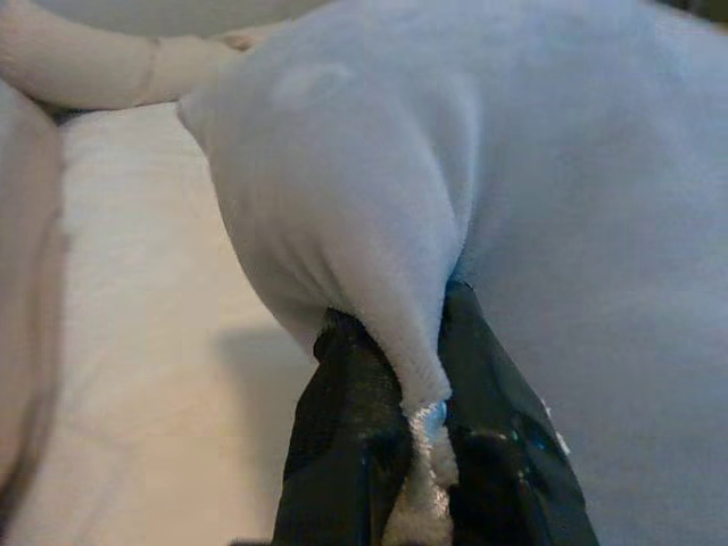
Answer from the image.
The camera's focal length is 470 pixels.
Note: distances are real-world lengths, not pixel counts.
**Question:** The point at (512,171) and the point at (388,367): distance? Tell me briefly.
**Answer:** My estimate is 2.4 inches.

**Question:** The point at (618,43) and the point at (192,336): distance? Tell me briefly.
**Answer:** My estimate is 14.9 inches.

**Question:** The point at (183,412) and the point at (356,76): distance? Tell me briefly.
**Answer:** My estimate is 12.2 inches.

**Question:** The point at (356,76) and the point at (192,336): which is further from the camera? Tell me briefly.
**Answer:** The point at (192,336) lies farther out.

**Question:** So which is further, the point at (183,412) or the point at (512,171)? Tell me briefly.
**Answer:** The point at (183,412) lies farther out.

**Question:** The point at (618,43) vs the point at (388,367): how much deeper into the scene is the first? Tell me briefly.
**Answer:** Approximately 2.1 inches.

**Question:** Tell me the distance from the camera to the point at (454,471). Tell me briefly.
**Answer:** Its depth is about 2.4 inches.

